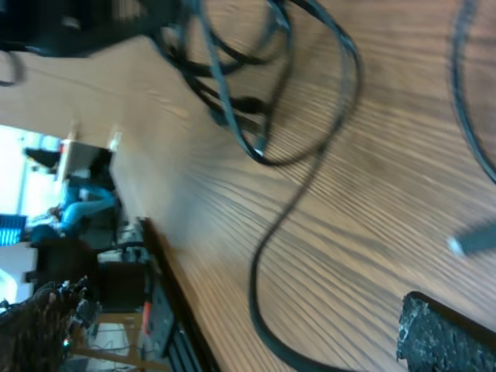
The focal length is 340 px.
How much further along its pointing direction must the tool tip go to reach the level of the plug at pixel 490,238 in centimetres? No need to be exact. Digits only. Answer: 6
what's the side-to-side gap from the fingers to the plug at pixel 490,238
In centimetres, please. No need to be exact. Answer: 12 right
